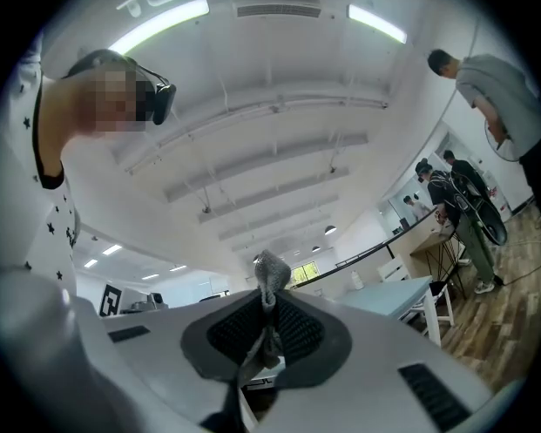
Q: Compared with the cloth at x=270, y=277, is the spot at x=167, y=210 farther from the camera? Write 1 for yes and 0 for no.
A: 1
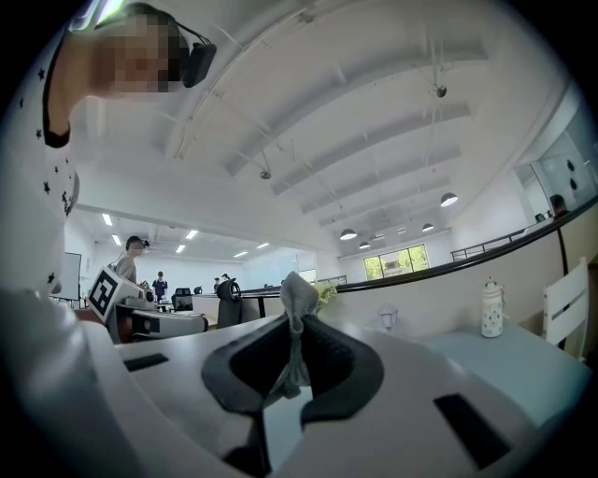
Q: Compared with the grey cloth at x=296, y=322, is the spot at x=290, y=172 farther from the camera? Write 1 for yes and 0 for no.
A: 1
